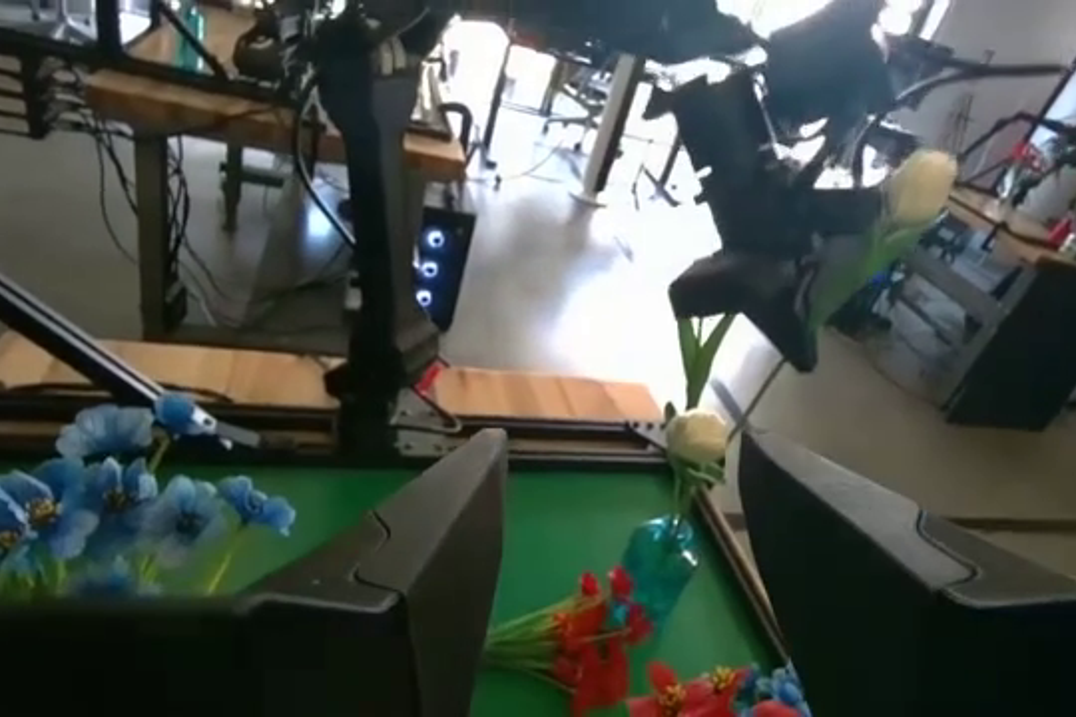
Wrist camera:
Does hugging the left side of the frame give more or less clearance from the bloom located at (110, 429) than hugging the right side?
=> Less
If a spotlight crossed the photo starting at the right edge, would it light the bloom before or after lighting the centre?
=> After
